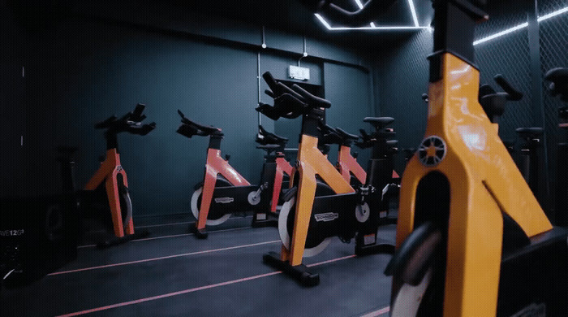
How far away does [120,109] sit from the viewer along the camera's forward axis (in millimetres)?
4262

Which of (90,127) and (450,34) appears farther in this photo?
(90,127)

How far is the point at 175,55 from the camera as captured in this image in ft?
15.4

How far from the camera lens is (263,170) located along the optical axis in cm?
379

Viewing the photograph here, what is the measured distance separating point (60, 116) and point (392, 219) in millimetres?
4642

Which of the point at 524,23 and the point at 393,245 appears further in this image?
the point at 524,23

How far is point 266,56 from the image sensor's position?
5.42 metres

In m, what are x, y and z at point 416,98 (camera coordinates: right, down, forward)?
(2.59, -1.17, 5.59)

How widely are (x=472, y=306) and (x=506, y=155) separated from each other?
1.54 feet

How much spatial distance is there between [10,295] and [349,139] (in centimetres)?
328

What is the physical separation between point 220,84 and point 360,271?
3929mm

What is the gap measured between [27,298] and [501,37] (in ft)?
20.2

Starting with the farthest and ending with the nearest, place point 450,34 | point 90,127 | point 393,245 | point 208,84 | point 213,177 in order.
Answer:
point 208,84 > point 90,127 > point 213,177 > point 393,245 > point 450,34

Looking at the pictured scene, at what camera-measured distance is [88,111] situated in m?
4.05

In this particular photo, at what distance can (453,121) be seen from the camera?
2.45ft

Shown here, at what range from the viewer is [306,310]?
1522 mm

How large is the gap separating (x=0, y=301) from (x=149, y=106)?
10.6ft

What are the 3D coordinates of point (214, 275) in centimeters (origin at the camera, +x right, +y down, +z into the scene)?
(-51, 85, 208)

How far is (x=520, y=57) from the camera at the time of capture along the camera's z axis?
411 cm

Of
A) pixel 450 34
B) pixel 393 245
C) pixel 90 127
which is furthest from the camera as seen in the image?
pixel 90 127

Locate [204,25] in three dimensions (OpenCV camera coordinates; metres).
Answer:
(-1.32, -2.21, 4.76)

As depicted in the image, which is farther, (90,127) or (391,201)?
(391,201)

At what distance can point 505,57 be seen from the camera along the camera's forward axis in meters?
4.28
